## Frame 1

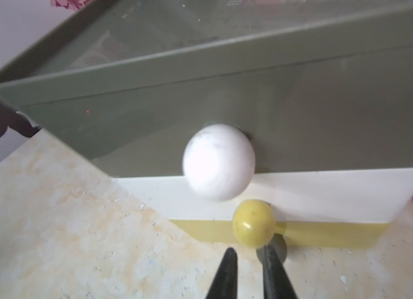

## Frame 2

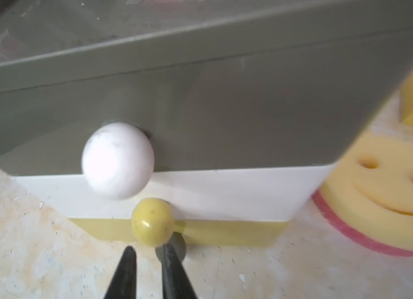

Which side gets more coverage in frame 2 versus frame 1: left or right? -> right
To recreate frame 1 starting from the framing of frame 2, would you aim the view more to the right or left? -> left
